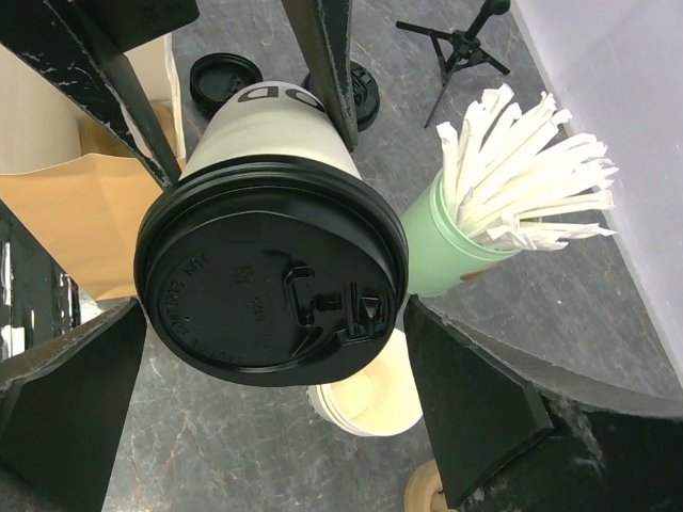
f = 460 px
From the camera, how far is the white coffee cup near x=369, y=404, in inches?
Its depth is about 18.2 inches.
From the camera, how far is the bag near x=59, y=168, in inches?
Its depth is about 10.2 inches.
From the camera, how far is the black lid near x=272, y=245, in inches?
Its depth is about 5.0 inches.
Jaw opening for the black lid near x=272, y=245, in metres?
Just about 0.083 metres.
